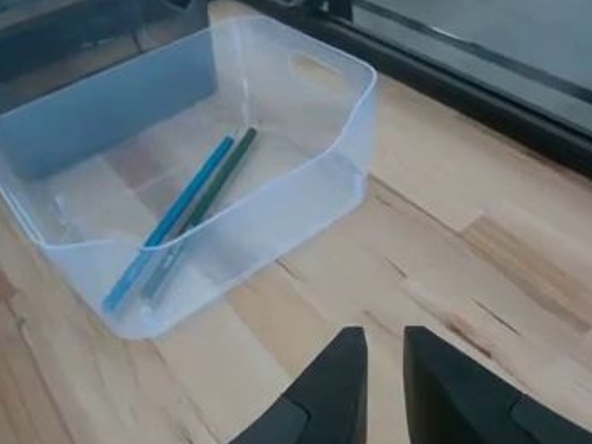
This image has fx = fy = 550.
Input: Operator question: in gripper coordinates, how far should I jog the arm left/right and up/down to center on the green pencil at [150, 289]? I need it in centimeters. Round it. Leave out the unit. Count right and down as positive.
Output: -10, 6
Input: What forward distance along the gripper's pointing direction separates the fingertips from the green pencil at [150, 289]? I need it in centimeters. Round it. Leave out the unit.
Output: 15
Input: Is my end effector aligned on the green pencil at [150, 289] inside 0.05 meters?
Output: No.
